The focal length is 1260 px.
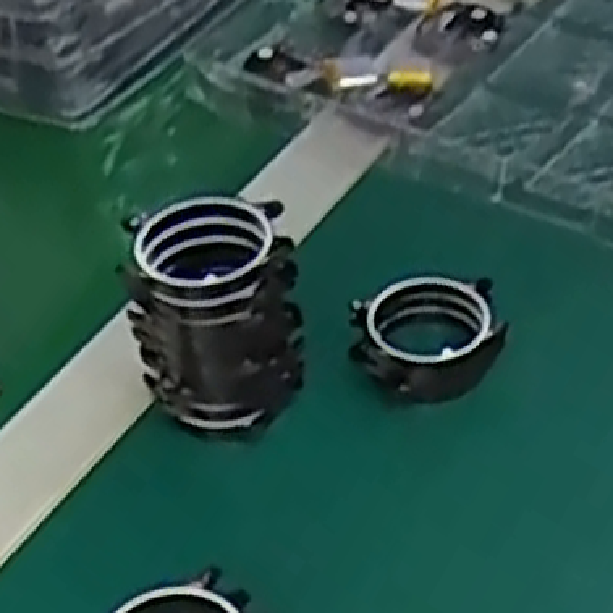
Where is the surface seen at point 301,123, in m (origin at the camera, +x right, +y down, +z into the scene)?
(-0.001, -0.082, 0.586)

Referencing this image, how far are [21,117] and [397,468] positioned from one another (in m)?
0.28

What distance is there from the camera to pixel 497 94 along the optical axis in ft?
1.98

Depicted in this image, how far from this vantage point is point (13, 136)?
640 millimetres

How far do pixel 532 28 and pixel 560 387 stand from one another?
0.23 m

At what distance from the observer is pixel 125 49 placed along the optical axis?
2.129 feet

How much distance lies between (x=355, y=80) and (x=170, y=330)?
217 mm

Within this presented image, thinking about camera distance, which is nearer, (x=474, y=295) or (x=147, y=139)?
(x=474, y=295)

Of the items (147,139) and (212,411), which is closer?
(212,411)

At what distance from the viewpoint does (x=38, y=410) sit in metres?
0.47

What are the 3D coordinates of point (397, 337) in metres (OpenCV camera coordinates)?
(0.036, 0.012, 0.502)

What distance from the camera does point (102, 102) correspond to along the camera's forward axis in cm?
63.3

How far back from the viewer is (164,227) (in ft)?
1.43

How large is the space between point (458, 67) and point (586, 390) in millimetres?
198

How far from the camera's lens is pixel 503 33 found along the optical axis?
2.065 feet

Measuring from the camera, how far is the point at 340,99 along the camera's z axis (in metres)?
0.59

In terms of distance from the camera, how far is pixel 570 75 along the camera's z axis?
0.60 metres

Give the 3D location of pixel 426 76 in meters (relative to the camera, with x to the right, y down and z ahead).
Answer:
(0.057, -0.107, 0.601)

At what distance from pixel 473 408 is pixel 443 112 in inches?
6.48

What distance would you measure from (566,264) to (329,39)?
195 millimetres
